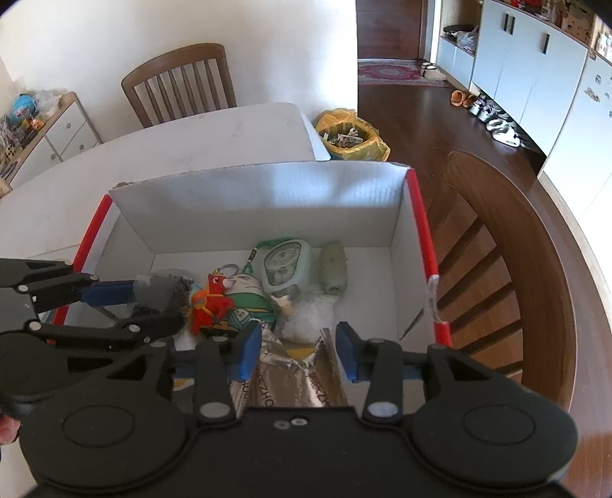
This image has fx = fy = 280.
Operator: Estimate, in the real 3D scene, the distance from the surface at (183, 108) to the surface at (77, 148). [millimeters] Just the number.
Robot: 616
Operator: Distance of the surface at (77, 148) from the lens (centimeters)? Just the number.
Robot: 99.1
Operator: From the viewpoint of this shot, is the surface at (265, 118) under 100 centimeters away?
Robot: yes
